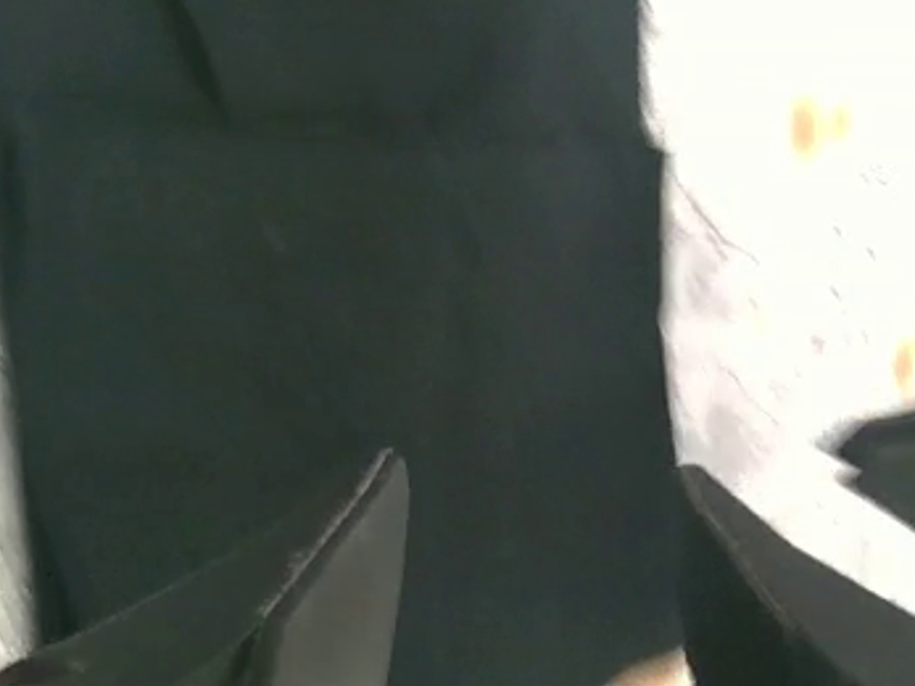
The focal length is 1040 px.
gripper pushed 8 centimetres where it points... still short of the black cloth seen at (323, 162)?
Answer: Yes
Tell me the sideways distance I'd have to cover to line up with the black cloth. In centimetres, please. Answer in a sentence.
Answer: I need to move sideways to line up with the black cloth, and the move is 5.8 centimetres to the left.
